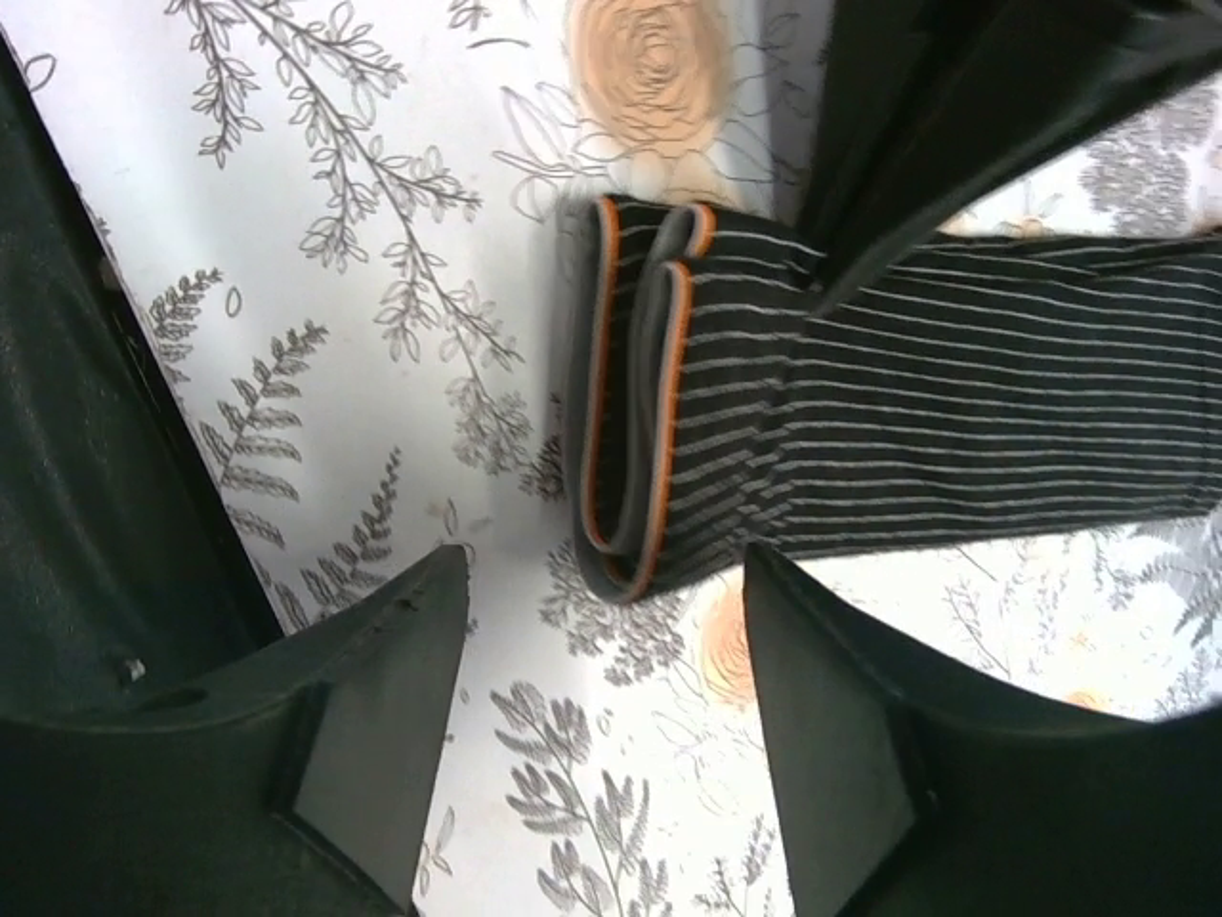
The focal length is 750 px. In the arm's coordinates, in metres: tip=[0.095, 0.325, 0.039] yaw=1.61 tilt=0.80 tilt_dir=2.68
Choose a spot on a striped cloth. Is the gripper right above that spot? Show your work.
Striped cloth: at (1016, 386)
Going straight down, the gripper lands at: (599, 559)
Gap right in the picture ≈ 0.138 m
Gap up in the picture ≈ 0.030 m
Picture right, in the arm's axes = (cos(yaw), sin(yaw)) = (cos(1.61), sin(1.61)) = (-0.039, 0.999)
Picture up, in the arm's axes = (-sin(yaw), cos(yaw)) = (-0.999, -0.039)
Move = gap right × picture right + gap up × picture up = 0.138 × (-0.039, 0.999) + 0.030 × (-0.999, -0.039) = (-0.035, 0.137) m
New position = tip + move = (0.095, 0.325) + (-0.035, 0.137) = (0.060, 0.462) m
Length of the move = √((-0.035)² + 0.137²) = 0.141 m
Lined up (within 0.02 m)? 0.141 ≥ 0.02, so no
